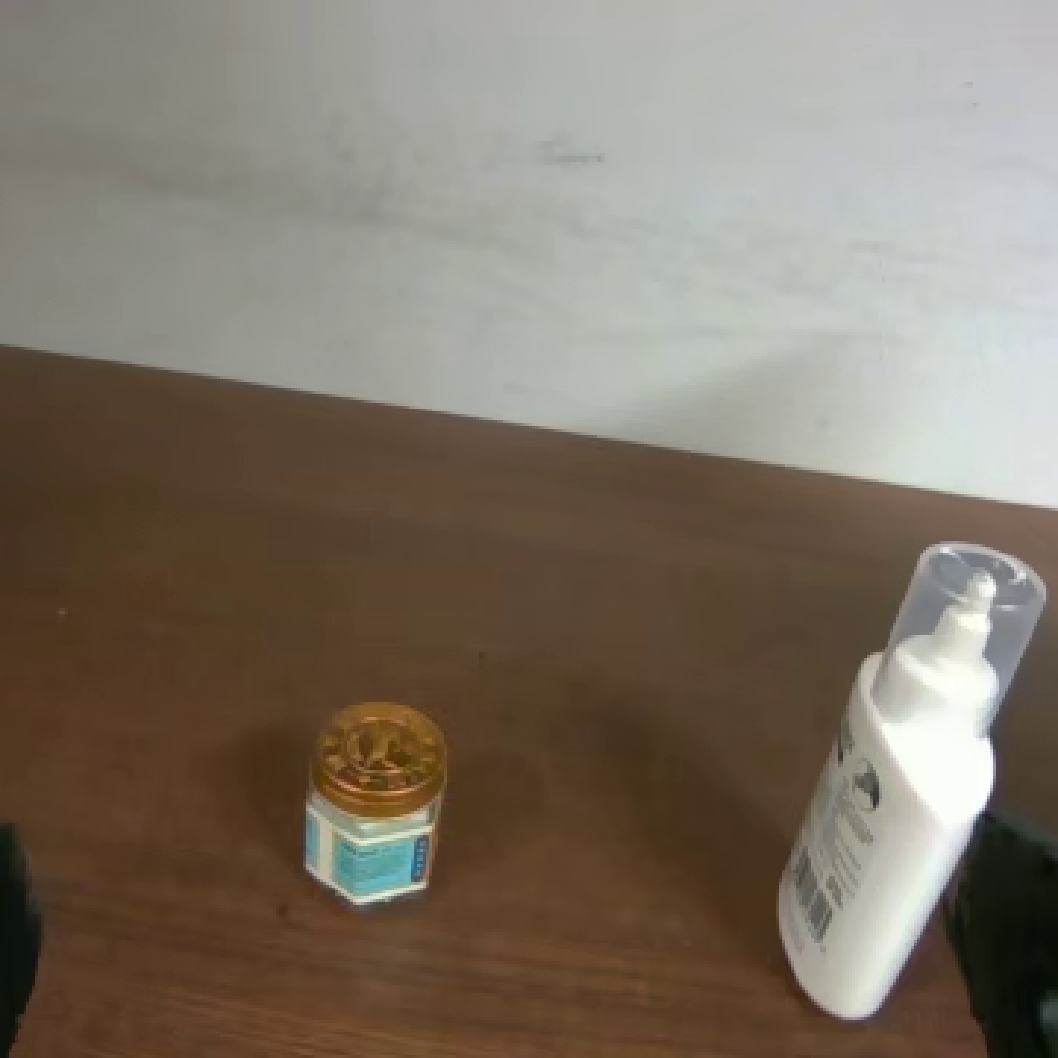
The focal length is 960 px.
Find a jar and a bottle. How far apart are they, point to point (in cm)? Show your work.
Jar: at (380, 753), depth ≈ 27.8 cm
Bottle: at (903, 789), depth ≈ 23.1 cm
Gap in the image plane ≈ 13.3 cm
Depth gap = 27.8 - 23.1 = 4.7 cm
Total distance = sqrt(gap in the image plane^2 + depth gap^2) = sqrt(13.3^2 + 4.7^2) = 14.1 cm
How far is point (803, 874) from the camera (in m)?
0.28
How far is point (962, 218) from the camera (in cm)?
54.8
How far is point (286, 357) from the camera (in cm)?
64.5
